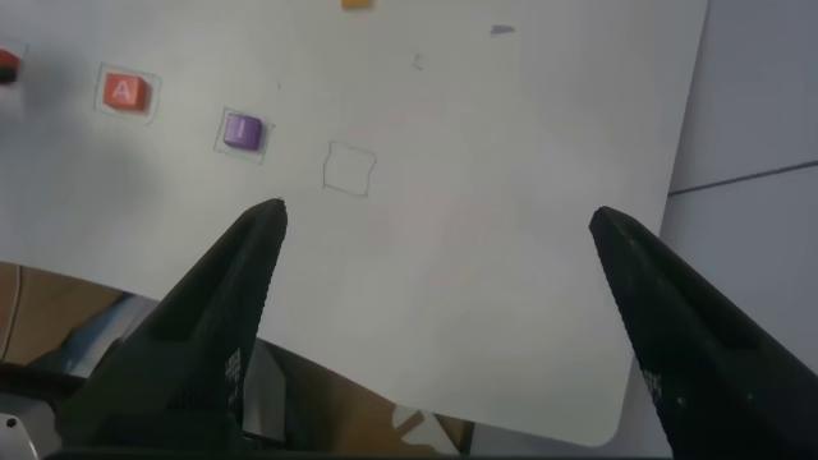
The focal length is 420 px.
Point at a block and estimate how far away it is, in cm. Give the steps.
Position in the image: (125, 87)
Opposite edges: (124, 108), (127, 74)
Size in pixels = √((127 − 124)² + (108 − 74)²) = 34 px
Real size ≈ 3.3 cm
Distance = focal length × real size ÷ size in pixels = 420 × 3.3 ÷ 34 = 40.8 cm
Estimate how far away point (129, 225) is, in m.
0.399
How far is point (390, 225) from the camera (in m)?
0.437
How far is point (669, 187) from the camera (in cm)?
48.5
